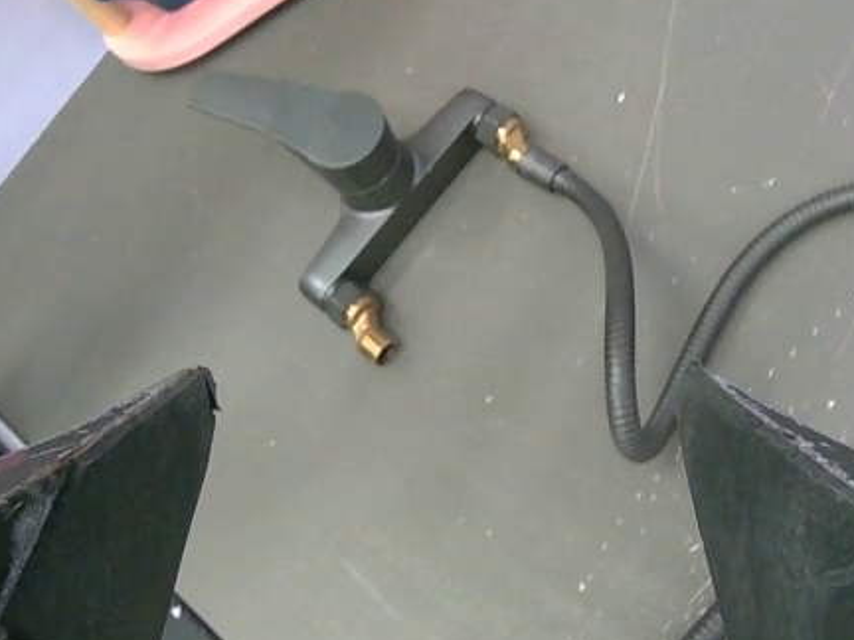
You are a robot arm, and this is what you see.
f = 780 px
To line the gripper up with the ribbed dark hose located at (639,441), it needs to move 0.086 m right.
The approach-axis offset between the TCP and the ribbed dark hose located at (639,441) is 0.097 m.
